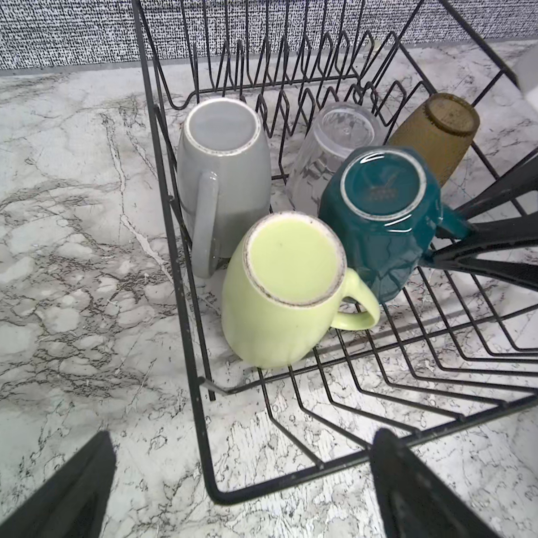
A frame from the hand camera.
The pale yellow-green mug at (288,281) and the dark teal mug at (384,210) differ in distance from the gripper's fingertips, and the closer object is the pale yellow-green mug.
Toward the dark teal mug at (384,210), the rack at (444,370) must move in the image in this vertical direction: up.
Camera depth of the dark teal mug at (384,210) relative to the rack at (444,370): closer.
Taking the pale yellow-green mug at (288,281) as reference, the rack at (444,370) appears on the right side in the photo.
